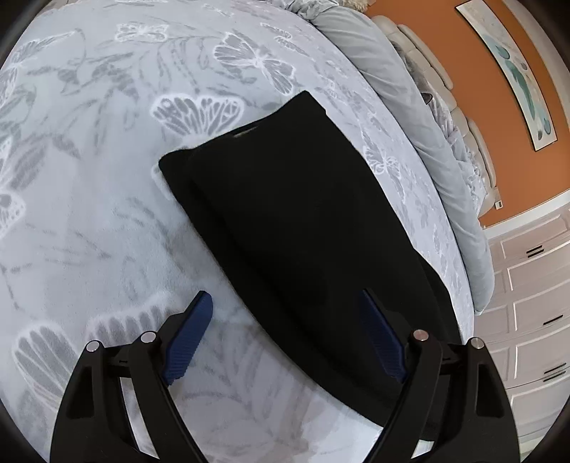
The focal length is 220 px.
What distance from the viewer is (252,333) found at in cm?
12.1

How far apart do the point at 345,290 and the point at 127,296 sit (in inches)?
5.45

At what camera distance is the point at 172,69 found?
136mm

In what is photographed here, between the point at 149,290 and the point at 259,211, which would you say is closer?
the point at 149,290

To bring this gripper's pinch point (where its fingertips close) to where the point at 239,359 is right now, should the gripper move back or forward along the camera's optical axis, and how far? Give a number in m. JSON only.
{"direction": "back", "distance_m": 0.021}

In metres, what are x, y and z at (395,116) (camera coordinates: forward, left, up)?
(0.663, -0.420, 0.431)

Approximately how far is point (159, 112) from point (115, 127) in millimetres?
36

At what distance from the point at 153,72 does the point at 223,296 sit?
0.19m

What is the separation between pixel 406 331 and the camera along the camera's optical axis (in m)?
0.07

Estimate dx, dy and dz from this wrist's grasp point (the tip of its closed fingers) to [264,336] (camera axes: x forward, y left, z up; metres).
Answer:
(-0.006, 0.012, -0.030)

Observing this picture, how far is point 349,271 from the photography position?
6.17 inches

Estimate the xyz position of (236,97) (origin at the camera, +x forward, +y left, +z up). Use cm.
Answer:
(17.3, 4.4, 12.5)

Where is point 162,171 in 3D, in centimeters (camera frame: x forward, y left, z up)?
(11.4, 7.3, 3.6)

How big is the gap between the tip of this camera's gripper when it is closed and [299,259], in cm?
2.1

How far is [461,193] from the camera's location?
68.4cm

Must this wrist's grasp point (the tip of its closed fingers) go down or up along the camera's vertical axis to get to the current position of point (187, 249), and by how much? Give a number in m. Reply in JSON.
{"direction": "up", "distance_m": 0.025}

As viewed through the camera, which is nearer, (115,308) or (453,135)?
(115,308)

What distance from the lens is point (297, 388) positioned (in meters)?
0.12

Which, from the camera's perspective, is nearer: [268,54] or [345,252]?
[345,252]

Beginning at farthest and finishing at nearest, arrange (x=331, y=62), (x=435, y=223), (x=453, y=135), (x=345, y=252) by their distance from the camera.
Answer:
(x=453, y=135) → (x=435, y=223) → (x=331, y=62) → (x=345, y=252)

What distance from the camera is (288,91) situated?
23.4 cm

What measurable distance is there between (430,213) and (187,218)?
587 mm

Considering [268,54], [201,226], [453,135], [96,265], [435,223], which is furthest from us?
[453,135]

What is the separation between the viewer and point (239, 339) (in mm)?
114

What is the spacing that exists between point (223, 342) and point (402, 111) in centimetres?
88.1

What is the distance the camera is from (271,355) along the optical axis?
122 millimetres

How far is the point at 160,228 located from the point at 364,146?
322mm
